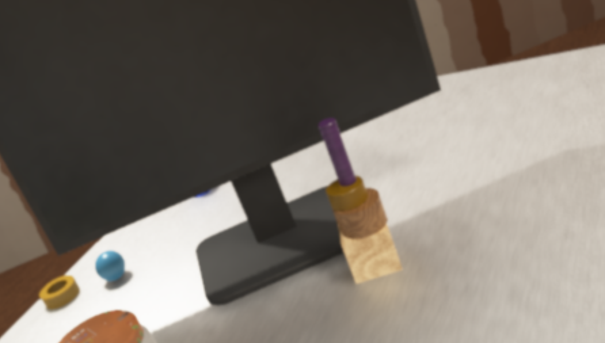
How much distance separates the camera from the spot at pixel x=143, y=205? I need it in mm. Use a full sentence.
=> The spot at pixel x=143, y=205 has a depth from the camera of 808 millimeters.
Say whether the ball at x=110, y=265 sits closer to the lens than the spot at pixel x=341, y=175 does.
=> No
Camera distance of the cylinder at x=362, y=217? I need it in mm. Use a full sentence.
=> The z-distance from the camera to the cylinder at x=362, y=217 is 710 millimeters.
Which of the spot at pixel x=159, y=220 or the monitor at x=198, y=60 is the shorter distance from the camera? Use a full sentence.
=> Between the monitor at x=198, y=60 and the spot at pixel x=159, y=220, the nearer to the camera turns out to be the monitor at x=198, y=60.
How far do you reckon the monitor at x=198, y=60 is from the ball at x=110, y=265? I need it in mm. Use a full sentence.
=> distance from the monitor at x=198, y=60 to the ball at x=110, y=265 is roughly 329 millimeters
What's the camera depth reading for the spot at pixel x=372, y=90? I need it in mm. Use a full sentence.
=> The camera is separated from the spot at pixel x=372, y=90 by 830 millimeters.
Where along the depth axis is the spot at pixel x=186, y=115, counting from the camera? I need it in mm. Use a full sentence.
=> Relative to the camera, the spot at pixel x=186, y=115 sits at a depth of 785 millimeters.
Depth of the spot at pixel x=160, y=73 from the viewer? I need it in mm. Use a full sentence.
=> The camera sees the spot at pixel x=160, y=73 at a depth of 761 millimeters.
